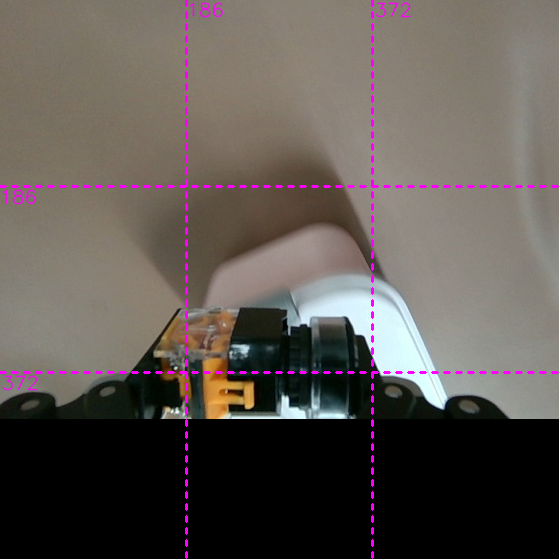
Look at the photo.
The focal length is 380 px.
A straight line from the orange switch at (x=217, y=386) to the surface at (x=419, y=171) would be 0.375 meters long.
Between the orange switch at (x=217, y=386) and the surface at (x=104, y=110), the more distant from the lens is the surface at (x=104, y=110).
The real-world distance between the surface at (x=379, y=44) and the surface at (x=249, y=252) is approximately 0.272 meters.
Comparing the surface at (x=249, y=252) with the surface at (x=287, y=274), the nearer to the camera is the surface at (x=287, y=274).
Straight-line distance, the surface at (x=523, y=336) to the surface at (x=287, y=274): 0.423 meters.
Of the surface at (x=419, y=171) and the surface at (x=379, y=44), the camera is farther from the surface at (x=419, y=171).
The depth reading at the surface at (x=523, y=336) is 0.565 meters.
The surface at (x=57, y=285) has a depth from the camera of 0.488 meters.
